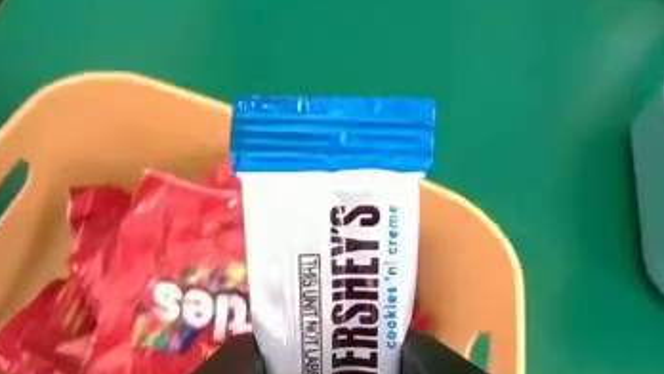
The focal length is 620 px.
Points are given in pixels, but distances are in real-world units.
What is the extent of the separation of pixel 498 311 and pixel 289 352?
0.356 feet

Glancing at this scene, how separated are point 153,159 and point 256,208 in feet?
0.395

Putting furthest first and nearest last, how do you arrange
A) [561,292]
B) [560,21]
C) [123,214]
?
[560,21], [561,292], [123,214]

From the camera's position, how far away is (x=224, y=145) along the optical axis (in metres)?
0.200

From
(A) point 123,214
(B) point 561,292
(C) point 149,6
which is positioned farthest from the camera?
(C) point 149,6

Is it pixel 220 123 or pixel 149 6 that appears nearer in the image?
pixel 220 123

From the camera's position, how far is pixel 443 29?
38.9 cm

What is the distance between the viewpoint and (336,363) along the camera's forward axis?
0.311ft

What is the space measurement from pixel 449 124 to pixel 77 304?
215mm

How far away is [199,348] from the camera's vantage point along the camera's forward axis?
169 millimetres

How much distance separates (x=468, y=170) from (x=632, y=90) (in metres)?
0.158

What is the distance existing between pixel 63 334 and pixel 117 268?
1.02 inches

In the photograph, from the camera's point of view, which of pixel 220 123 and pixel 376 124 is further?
pixel 220 123

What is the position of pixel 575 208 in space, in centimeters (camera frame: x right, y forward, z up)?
(11.5, 31.7, -1.2)

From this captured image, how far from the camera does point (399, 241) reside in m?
0.095

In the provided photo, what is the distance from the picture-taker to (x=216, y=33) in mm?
319

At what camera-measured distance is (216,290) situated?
0.174 meters

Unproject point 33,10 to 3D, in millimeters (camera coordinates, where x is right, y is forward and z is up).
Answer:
(-144, 289, 85)

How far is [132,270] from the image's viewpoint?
0.177 metres

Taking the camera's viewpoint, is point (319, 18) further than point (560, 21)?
No

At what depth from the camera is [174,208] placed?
181mm

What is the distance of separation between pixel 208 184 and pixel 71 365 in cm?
6.9

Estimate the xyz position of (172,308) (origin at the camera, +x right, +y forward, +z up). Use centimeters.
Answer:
(-4.6, 17.0, -3.4)
